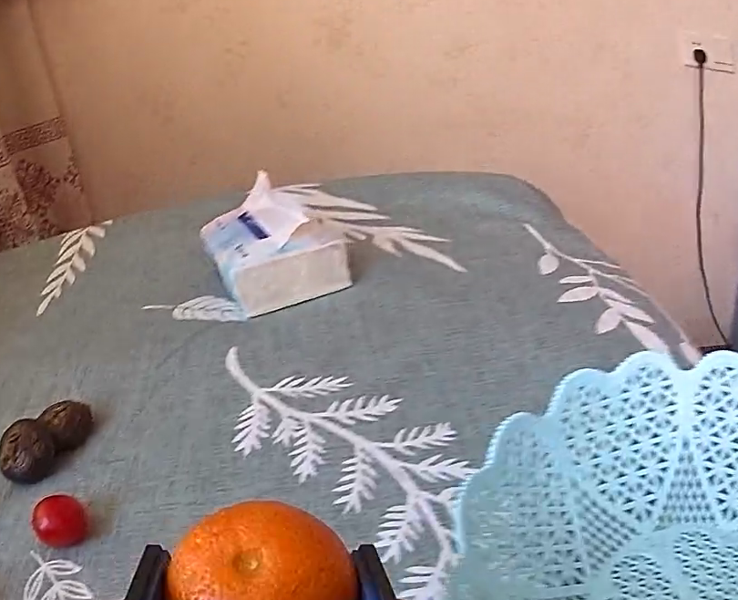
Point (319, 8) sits 1090 mm from the camera.
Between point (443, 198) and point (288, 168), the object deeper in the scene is point (288, 168).
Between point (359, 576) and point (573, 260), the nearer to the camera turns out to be point (359, 576).
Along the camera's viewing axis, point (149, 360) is 385 mm out.
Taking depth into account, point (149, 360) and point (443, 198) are 346 mm apart.
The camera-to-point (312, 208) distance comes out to 592 mm.
